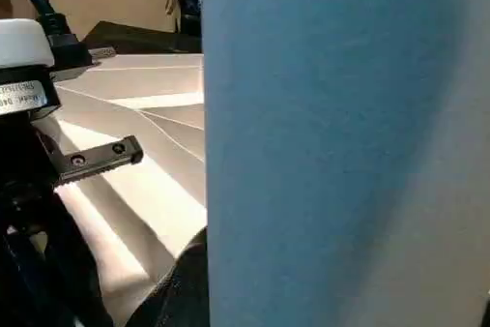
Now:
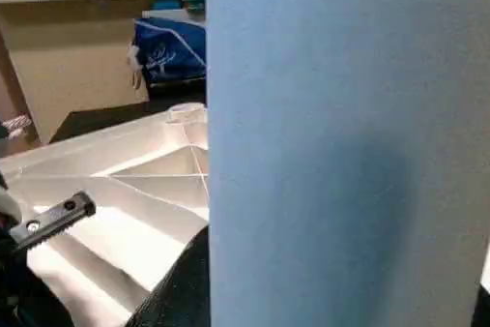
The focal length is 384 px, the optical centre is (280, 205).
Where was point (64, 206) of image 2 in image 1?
[112, 148]
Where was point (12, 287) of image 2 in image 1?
[44, 221]
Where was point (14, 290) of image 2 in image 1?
[46, 224]
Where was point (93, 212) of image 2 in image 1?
[138, 160]
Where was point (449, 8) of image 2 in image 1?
out of view
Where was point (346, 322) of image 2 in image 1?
out of view
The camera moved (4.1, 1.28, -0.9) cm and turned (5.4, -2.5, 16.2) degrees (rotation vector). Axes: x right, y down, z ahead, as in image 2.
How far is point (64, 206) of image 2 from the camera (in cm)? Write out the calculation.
Match in image 1: (112, 148)
Lens distortion: small
Corrected for the turn = (112, 148) rotated by (-5.4, 2.5, -16.2) degrees = (128, 230)
Shift in x = 128 - 64 = 64 px
Pixels from centre = 128 - 280 = -152 px
Depth = (focal length * move right - pixels from centre * move ahead) / shift = (384 * 4.1 - (-152) * (-0.9)) / 64 = (1574.4 - 136.8) / 64 = 1437.6 / 64 = 22.5 cm
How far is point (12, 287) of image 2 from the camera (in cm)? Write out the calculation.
Match in image 1: (44, 221)
Lens distortion: small
Corrected for the turn = (44, 221) rotated by (-5.4, 2.5, -16.2) degrees = (81, 319)
Shift in x = 81 - 12 = 69 px
Pixels from centre = 81 - 280 = -199 px
Depth = (focal length * move right - pixels from centre * move ahead) / shift = (384 * 4.1 - (-199) * (-0.9)) / 69 = (1574.4 - 179.1) / 69 = 1395.3 / 69 = 20.2 cm
